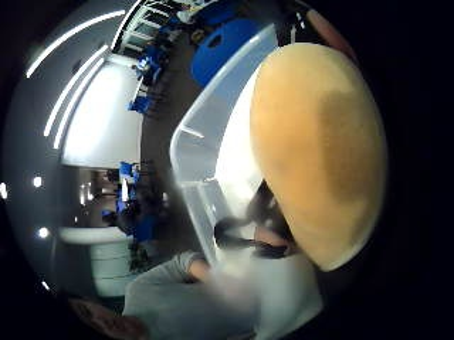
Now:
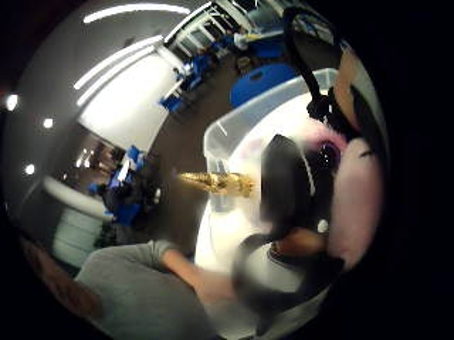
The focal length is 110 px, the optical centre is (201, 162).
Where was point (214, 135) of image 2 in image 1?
[181, 144]
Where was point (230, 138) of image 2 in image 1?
[207, 136]
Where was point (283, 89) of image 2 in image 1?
[259, 41]
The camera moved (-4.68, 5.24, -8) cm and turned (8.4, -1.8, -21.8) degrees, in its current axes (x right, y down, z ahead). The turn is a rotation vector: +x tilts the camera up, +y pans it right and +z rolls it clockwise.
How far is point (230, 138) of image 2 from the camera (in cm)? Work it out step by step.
Same point in image 1: (207, 136)
Lens distortion: small
Without the rotation = (207, 136) rotated by (-8.4, 1.8, 21.8) degrees = (216, 157)
Shift in y = 157 − 138 = 19 px
Pixels from centre = 157 − 162 = -5 px
Depth = (focal length × move down − pixels from centre × move ahead) ÷ shift = (110 × 5.24 − (-5) × (-8)) ÷ 19 = (576.4 − 40) ÷ 19 = 536.4 ÷ 19 = 28.2 cm
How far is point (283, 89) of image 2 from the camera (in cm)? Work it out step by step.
Same point in image 1: (259, 41)
Lens distortion: too large to triangulate
Depth by eye ≈ 18.6 cm
